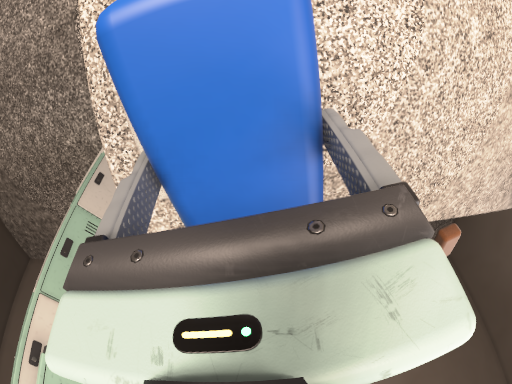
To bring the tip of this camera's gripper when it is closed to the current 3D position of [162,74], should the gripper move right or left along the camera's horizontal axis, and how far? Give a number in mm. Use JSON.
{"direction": "left", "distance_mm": 28}

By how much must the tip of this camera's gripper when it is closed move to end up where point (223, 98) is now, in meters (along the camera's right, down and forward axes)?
(-0.003, -0.010, -0.045)

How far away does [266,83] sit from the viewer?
0.102 metres

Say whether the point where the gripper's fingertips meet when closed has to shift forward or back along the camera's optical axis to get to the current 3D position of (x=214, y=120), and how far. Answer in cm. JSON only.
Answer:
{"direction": "back", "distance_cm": 3.8}

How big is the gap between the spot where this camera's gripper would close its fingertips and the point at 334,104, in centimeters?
20.2

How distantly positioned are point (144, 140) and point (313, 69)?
8.8 centimetres

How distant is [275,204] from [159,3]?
0.123 m

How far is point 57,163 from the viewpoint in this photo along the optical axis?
1.041 metres

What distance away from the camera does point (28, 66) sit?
685 millimetres

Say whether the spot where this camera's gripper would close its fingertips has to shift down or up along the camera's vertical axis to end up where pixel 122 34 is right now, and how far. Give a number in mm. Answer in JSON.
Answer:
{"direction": "up", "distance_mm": 33}

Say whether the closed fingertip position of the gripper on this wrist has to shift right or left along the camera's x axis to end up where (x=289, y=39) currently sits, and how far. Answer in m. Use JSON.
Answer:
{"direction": "right", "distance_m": 0.025}

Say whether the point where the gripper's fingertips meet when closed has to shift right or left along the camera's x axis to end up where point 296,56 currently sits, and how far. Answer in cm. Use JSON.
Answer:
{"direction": "right", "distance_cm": 2.9}

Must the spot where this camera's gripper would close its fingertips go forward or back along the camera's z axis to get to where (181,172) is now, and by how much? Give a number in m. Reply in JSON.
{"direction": "back", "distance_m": 0.022}

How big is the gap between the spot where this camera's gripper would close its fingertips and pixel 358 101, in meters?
0.225

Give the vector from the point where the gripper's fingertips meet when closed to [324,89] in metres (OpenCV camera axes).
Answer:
(0.096, -0.094, 0.132)

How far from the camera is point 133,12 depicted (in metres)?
0.073

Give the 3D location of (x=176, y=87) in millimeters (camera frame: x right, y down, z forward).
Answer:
(-34, -45, 98)

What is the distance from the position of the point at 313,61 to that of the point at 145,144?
0.090m

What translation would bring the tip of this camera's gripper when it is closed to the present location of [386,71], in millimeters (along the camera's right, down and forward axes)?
(181, -125, 119)

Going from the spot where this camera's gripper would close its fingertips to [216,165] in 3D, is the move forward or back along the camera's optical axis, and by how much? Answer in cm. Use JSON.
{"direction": "back", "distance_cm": 2.2}
